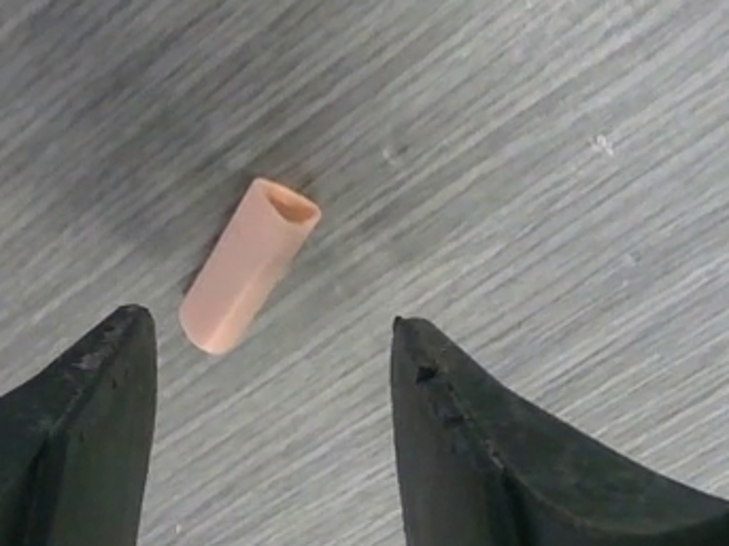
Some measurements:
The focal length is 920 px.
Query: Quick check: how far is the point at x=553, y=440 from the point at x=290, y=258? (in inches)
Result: 2.9 in
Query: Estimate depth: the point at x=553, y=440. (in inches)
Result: 3.6 in
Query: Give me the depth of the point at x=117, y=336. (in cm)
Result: 12.2 cm
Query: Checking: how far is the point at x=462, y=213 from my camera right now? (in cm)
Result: 16.1 cm
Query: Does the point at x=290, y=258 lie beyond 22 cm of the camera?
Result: no
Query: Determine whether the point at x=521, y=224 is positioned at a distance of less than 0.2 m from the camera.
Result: yes
